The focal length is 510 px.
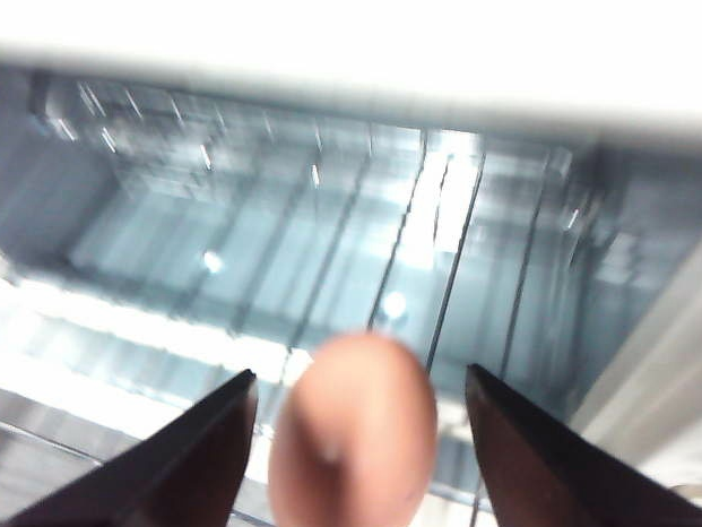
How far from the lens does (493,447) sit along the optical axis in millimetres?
101

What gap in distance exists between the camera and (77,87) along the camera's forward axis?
26.3 centimetres

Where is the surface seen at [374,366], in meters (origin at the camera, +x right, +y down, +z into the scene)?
(0.006, 0.025, 0.125)

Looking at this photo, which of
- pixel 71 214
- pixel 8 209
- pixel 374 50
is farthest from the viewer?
pixel 71 214

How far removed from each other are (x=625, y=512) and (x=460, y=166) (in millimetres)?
204

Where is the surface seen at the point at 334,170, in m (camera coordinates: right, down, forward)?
(-0.009, -0.049, 0.270)

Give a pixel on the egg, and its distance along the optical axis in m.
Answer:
[353, 438], 0.113 m

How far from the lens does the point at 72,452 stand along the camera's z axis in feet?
0.81

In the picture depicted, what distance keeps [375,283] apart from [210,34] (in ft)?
0.52

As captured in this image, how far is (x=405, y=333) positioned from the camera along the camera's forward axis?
0.24 metres

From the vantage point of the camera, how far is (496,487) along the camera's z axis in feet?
0.33

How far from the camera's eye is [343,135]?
260mm

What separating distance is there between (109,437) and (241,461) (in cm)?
17.1

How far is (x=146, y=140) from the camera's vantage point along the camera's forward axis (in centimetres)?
28.9

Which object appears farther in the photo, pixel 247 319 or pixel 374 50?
pixel 247 319

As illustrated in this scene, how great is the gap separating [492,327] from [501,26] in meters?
0.17

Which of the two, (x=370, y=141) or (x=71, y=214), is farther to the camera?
(x=71, y=214)

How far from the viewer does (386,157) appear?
0.26 m
